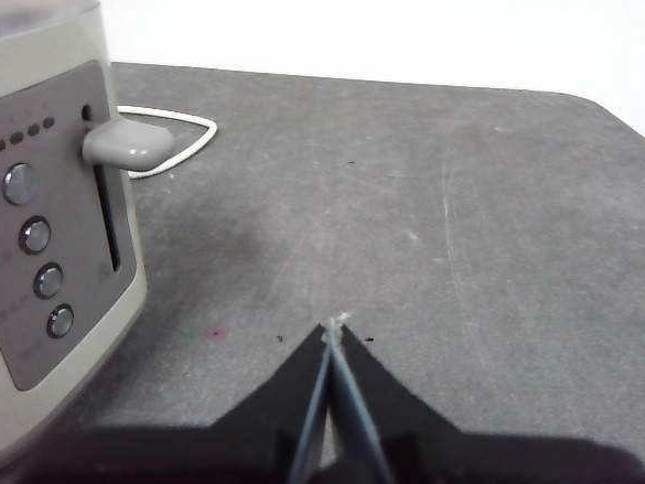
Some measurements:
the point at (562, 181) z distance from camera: 47.9 cm
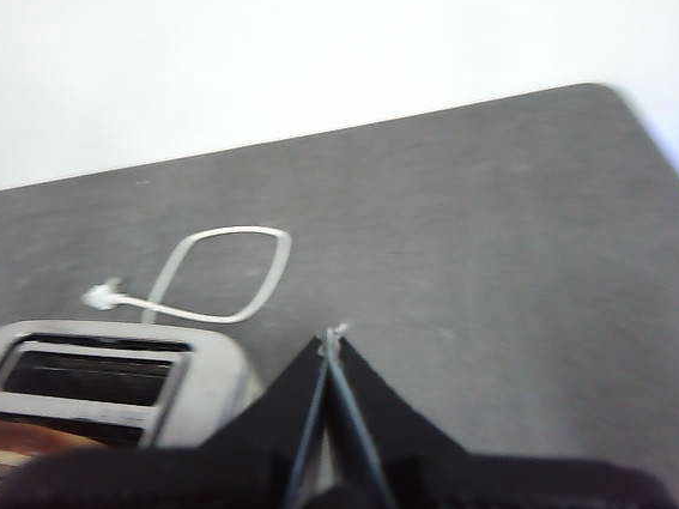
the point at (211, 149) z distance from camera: 87.5 cm
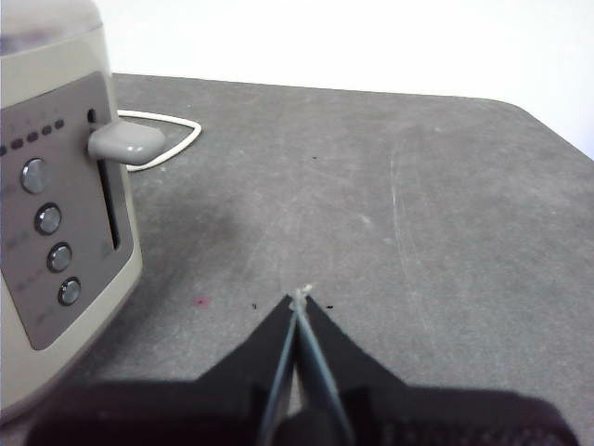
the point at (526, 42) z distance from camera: 68.6 cm
